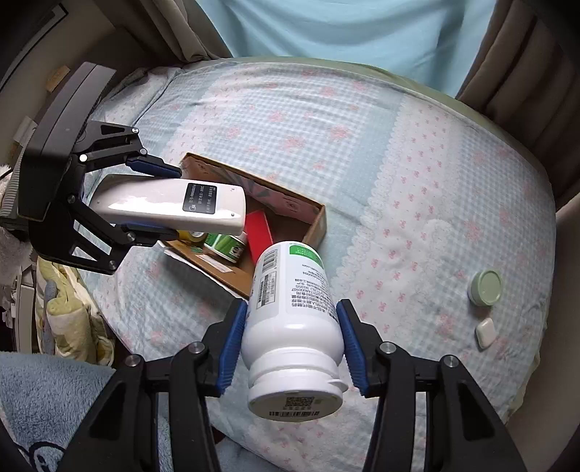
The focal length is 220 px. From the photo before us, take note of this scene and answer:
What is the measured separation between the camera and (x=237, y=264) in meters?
0.397

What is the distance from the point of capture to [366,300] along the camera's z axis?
0.341 meters

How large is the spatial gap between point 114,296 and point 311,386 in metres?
0.656

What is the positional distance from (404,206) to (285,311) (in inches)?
13.95

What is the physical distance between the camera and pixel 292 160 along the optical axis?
0.458 metres

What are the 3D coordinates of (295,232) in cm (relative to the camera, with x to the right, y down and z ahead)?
(0.9, -0.6, 40.1)

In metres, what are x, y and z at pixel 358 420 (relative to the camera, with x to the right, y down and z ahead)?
(0.119, 0.318, 0.274)

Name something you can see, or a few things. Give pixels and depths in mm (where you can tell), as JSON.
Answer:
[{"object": "green jar", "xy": [486, 286]}, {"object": "earbud case", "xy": [485, 331]}, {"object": "white pill bottle", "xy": [293, 327], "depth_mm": 85}, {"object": "open cardboard box", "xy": [311, 221]}]

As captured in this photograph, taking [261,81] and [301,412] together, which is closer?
[301,412]

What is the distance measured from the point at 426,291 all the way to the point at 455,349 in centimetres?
12.4

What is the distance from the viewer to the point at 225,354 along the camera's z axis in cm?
7.5

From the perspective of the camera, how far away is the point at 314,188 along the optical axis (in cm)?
42.4

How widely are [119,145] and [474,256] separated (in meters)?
0.505

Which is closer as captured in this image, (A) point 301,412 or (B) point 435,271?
(A) point 301,412

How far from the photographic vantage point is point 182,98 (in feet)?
2.169

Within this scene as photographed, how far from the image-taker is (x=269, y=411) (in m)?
0.072

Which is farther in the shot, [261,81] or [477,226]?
[261,81]

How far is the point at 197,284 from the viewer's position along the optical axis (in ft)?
1.414
